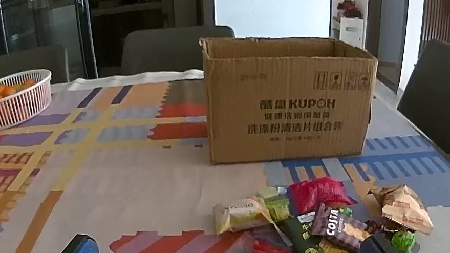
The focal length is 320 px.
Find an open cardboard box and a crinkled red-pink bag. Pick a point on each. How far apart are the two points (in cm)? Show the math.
Open cardboard box: at (286, 107), depth ≈ 40.0 cm
Crinkled red-pink bag: at (317, 194), depth ≈ 34.3 cm
Offset across the image ≈ 10.8 cm
Depth offset = 40.0 − 34.3 = 5.7 cm
Straight-line distance = √(offset across the image² + depth offset²) = √(10.8² + 5.7²) = 12.2 cm
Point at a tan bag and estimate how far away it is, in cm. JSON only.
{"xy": [404, 209], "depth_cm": 29.1}
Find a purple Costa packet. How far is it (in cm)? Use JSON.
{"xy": [340, 228], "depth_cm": 28.2}
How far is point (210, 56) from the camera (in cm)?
49.8
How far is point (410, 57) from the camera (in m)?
2.413
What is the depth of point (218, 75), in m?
0.373
